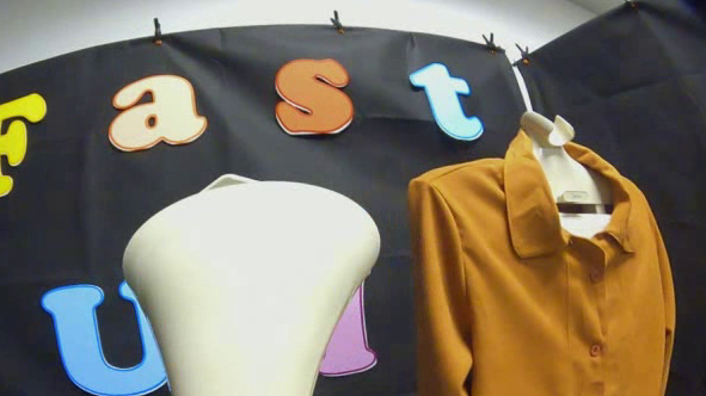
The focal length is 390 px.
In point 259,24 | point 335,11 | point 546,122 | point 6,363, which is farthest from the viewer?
point 335,11

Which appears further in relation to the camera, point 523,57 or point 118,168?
point 523,57

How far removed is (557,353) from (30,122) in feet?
3.96

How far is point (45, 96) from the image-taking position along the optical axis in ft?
2.58

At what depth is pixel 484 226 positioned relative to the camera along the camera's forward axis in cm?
41.4

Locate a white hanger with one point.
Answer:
[548,134]

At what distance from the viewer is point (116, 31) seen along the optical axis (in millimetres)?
918

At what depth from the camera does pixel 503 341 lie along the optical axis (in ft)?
1.23

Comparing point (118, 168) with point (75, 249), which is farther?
point (118, 168)

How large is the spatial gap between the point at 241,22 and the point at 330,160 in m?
0.57

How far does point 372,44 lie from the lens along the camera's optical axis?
1.15 m

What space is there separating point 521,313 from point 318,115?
779 millimetres

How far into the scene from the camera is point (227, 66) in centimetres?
97.3

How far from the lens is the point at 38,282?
66.9 cm

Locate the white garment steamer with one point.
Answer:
(250, 325)

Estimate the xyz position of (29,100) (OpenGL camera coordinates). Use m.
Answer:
(-0.809, 0.377, -0.766)

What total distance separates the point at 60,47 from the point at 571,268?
52.04 inches

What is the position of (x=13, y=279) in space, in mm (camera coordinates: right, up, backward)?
(-785, -173, -645)

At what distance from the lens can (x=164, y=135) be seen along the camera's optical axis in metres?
0.86
